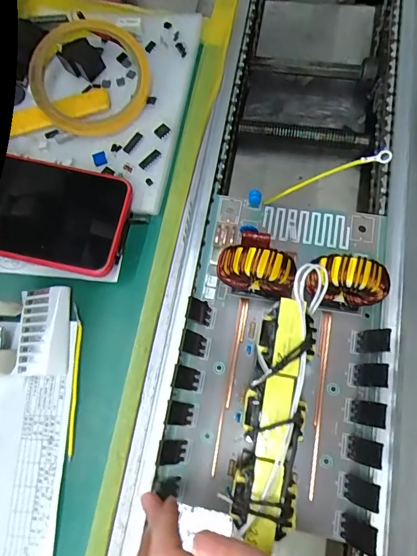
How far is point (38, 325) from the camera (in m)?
0.282
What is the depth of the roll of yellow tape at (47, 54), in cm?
32.5
